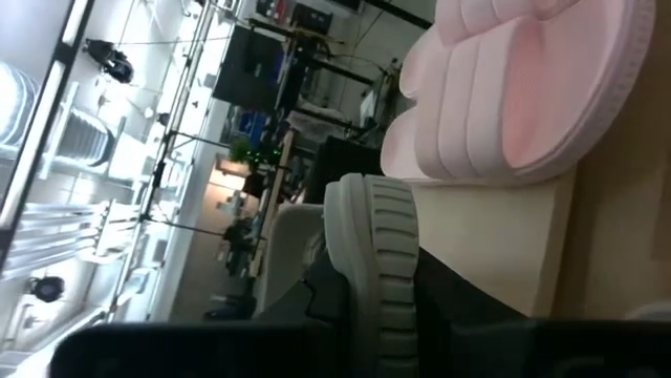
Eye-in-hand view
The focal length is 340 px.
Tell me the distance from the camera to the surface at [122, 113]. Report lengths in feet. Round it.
12 ft
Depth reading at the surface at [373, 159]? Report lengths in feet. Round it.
9 ft
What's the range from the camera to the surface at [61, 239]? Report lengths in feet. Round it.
11 ft
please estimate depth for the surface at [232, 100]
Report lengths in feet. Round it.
9 ft
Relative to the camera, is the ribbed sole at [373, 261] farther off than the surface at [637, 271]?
no
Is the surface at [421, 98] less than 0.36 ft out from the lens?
no
